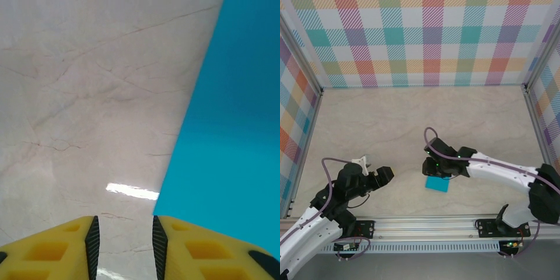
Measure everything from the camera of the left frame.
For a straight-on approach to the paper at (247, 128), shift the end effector 8.5 cm to the right and 1.1 cm up.
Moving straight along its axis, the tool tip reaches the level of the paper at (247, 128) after 7.7 cm.
